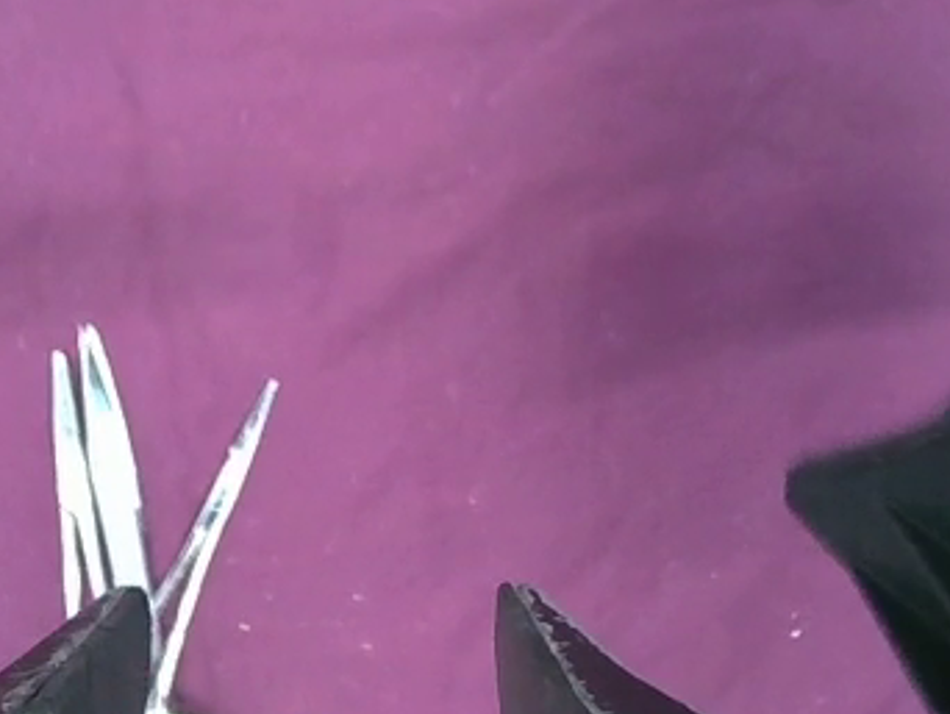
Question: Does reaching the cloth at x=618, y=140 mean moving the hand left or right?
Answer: Right

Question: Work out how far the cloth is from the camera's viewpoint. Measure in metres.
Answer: Approximately 0.297 metres

